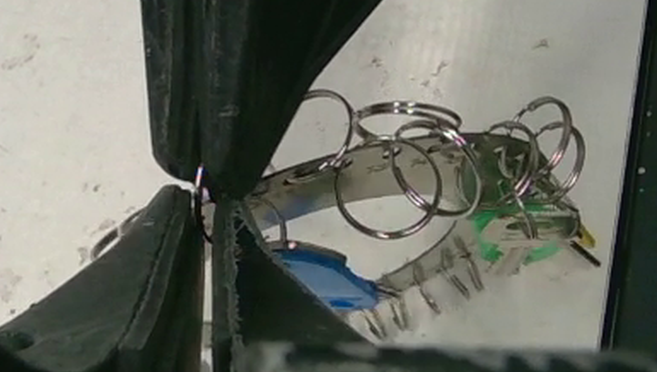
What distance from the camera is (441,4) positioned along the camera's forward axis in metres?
0.345

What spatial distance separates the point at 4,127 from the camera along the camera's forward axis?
372mm

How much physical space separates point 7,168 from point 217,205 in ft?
0.896

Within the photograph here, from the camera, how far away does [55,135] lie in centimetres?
36.4

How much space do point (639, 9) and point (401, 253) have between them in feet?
0.481

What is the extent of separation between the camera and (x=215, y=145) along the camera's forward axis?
0.129 meters

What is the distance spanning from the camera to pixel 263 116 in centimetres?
13.2

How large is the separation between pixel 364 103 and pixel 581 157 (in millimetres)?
92

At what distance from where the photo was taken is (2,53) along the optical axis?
1.286 ft

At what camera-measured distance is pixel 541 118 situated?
1.037 ft

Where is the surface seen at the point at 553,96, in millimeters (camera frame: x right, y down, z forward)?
(92, -38, 318)

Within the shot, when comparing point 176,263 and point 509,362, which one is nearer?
point 509,362

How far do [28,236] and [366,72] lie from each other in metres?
0.179

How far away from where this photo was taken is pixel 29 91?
14.86 inches

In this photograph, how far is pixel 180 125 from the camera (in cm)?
13.1

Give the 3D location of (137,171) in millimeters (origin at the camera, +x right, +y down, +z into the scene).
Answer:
(-92, -7, 345)

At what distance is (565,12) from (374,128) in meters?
0.097

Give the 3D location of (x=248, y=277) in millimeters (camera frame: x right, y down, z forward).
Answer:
(-11, 12, 97)

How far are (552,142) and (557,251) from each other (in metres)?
0.046
